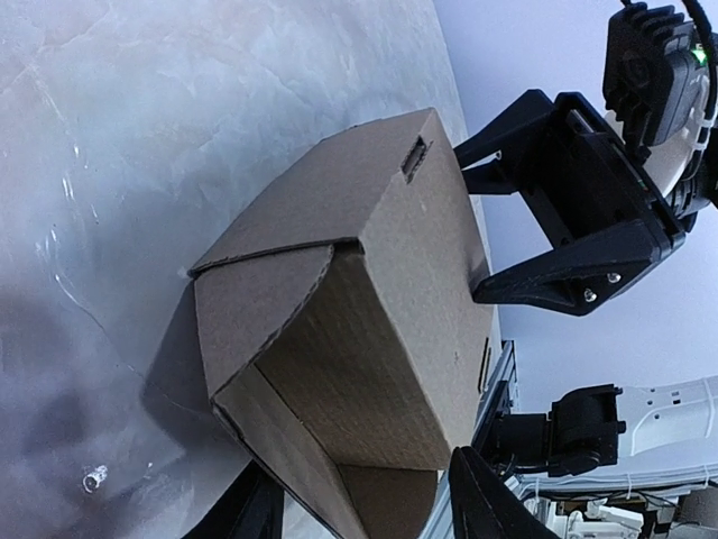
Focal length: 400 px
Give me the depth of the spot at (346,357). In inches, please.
4.3 inches
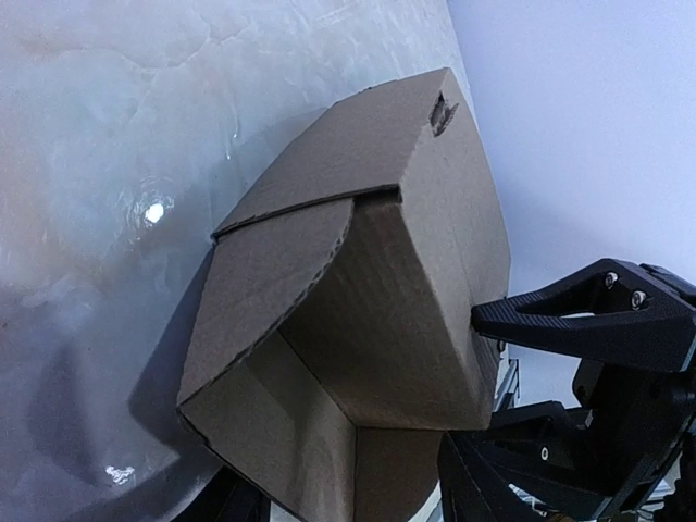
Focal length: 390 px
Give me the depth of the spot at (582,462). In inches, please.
4.9 inches
